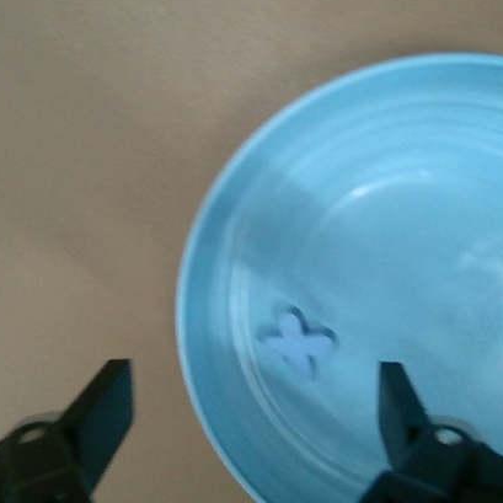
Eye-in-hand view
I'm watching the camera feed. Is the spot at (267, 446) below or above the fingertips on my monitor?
In the photo, the spot at (267, 446) is below the fingertips.
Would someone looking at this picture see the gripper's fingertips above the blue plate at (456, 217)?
No.
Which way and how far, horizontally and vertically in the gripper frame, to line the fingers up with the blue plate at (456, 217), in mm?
The alignment correction needed for the blue plate at (456, 217) in the tool frame is 79 mm to the right and 58 mm up.
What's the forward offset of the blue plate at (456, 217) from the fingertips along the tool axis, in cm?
Depth-wise, along the approach, the blue plate at (456, 217) lies in front of the fingers by 3.0 cm.
